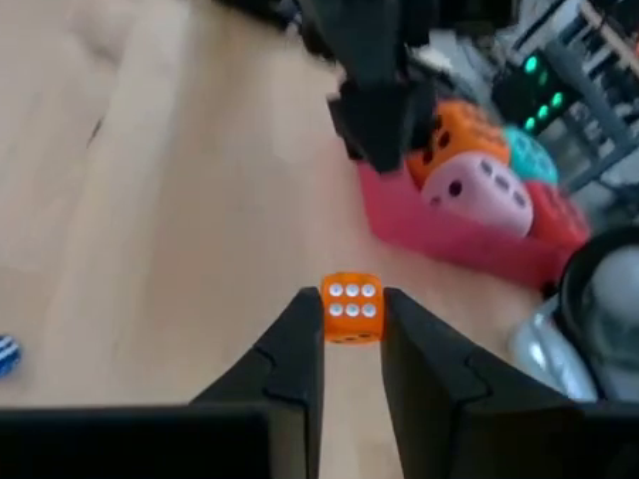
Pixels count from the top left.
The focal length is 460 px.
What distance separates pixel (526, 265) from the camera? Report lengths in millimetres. Its depth is about 465mm.
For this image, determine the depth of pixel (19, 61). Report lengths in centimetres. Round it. Looks like 32cm.
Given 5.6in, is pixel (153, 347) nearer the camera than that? no
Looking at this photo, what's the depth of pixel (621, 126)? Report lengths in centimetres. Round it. The depth is 300cm.
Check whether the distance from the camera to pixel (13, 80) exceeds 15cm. yes
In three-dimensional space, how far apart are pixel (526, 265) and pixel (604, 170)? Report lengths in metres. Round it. Somewhere around 3.16m.
